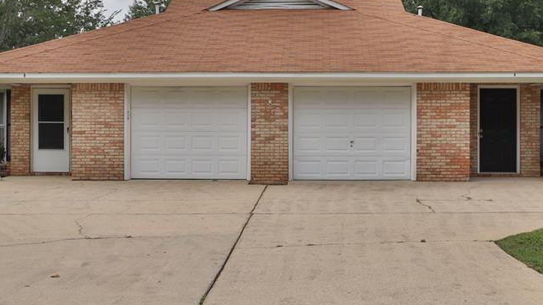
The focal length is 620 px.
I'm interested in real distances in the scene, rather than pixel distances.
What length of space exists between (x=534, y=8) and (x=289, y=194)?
886 inches

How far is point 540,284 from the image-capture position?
19.5ft

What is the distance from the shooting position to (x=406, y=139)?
45.3 ft

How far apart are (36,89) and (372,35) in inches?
334

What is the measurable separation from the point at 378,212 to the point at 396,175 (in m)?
3.99

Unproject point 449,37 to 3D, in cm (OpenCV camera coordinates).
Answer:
(450, -291, 1557)

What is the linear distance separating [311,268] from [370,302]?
4.18 feet

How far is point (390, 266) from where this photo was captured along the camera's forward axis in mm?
6674

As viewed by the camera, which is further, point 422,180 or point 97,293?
point 422,180

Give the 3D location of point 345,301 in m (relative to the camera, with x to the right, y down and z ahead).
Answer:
(0.65, 1.29, 5.47)

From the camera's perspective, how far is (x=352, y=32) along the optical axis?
16242mm

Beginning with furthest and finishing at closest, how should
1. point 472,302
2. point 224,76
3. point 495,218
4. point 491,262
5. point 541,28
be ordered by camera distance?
point 541,28
point 224,76
point 495,218
point 491,262
point 472,302

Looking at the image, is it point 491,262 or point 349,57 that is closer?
point 491,262

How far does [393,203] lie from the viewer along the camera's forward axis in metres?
10.9

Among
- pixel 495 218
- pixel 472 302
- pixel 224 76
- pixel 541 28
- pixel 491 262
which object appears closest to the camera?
pixel 472 302

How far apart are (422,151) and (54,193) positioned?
7.71 metres

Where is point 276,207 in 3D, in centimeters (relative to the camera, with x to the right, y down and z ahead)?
(8, 93, 1053)

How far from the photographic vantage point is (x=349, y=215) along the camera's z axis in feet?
32.1

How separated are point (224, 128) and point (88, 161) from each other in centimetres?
314

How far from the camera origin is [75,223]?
9393 millimetres

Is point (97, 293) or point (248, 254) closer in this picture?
point (97, 293)

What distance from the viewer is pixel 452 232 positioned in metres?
8.42

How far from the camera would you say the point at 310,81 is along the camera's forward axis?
533 inches
